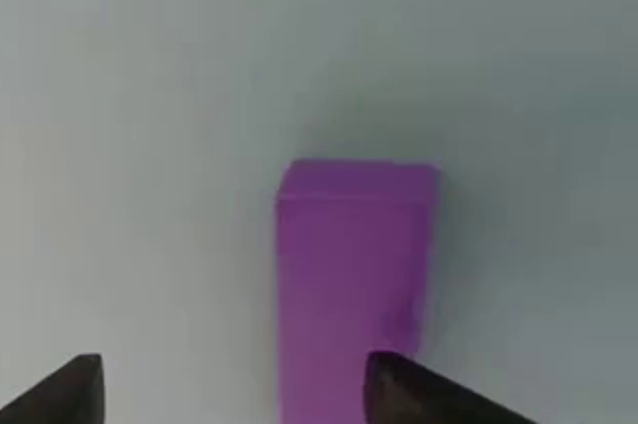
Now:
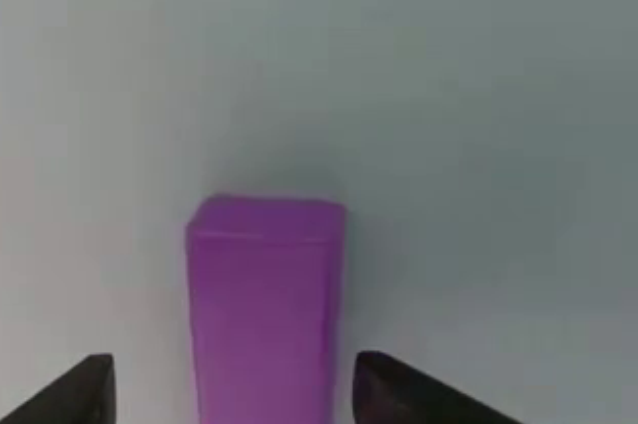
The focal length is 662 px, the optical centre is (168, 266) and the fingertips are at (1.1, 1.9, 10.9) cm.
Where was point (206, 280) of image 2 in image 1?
[291, 246]
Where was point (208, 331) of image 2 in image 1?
[290, 297]
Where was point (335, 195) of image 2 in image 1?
[429, 159]
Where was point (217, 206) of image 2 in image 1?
[304, 170]
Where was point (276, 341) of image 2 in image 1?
[368, 307]
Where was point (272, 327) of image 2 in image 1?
[365, 293]
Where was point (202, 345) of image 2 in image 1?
[284, 312]
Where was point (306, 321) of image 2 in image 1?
[394, 286]
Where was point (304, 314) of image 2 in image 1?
[393, 280]
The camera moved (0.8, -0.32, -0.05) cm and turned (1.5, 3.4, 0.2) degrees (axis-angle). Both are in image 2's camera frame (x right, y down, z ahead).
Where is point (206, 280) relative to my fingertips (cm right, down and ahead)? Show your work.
Match in image 1: (291, 246)
Lens distortion: small
Without the rotation = (291, 246) rotated by (-1.5, -3.4, -0.2) degrees = (251, 263)
Shift in x = 251 - 206 = 45 px
Pixels from centre = 251 - 168 = 83 px
Depth = (focal length * move right - pixels from centre * move ahead) / shift = (662 * 0.8 - 83 * (-0.05)) / 45 = (529.6 - (-4.15)) / 45 = 533.75 / 45 = 11.9 cm
Right of the camera = (x - centre x) * depth / focal length = (206 - 168) * 11.9 / 662 = 0.7 cm
Down from the camera = (y - centre y) * depth / focal length = (280 - 266) * 11.9 / 662 = 0.3 cm
From the fingertips = (right, down, depth) - fingertips = (0.7, 0.3, 11.9) - (1.1, 1.9, 10.9) = (-0.4, -1.6, 1.0) cm
If I closed now, would that point be between the fingertips? maybe
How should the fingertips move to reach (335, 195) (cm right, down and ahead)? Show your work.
Match in image 1: (429, 159)
Lens distortion: small
Without the rotation = (429, 159) rotated by (-1.5, -3.4, -0.2) degrees = (383, 178)
Shift in x = 383 - 335 = 48 px
Pixels from centre = 383 - 168 = 215 px
Depth = (focal length * move right - pixels from centre * move ahead) / shift = (662 * 0.8 - 215 * (-0.05)) / 48 = (529.6 - (-10.75)) / 48 = 540.35 / 48 = 11.3 cm
Right of the camera = (x - centre x) * depth / focal length = (335 - 168) * 11.3 / 662 = 2.9 cm
Down from the camera = (y - centre y) * depth / focal length = (195 - 266) * 11.3 / 662 = -1.2 cm
From the fingertips = (right, down, depth) - fingertips = (2.9, -1.2, 11.3) - (1.1, 1.9, 10.9) = (1.8, -3.1, 0.4) cm
If I closed now, would that point be between the fingertips? no
